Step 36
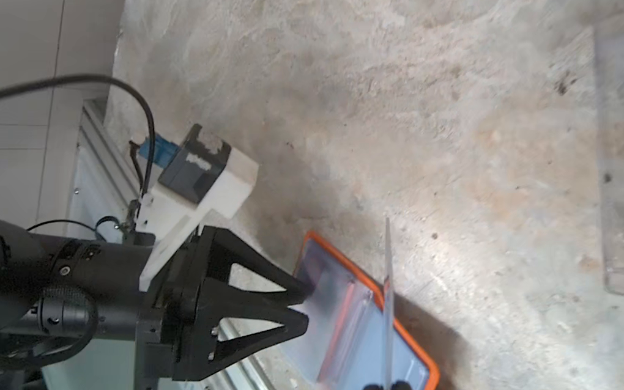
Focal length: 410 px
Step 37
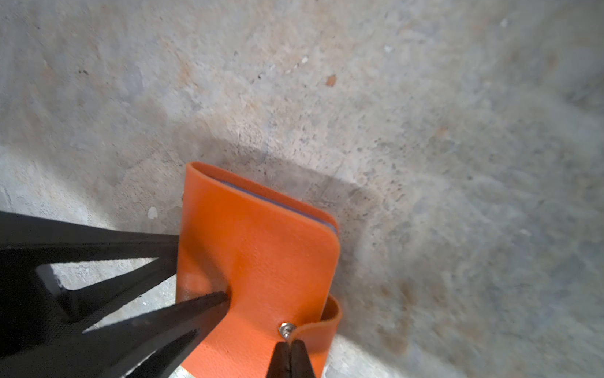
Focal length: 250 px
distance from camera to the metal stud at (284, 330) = 4 in
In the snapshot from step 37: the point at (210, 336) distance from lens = 4 in
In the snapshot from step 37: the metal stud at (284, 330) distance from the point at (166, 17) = 5 in
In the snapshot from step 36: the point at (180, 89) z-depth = 19 in
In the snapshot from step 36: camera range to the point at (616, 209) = 7 in
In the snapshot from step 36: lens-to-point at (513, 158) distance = 8 in
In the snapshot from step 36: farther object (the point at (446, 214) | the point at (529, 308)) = The point at (446, 214)
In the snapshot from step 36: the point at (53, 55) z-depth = 25 in
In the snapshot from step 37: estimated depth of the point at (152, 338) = 3 in
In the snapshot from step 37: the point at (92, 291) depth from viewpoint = 4 in
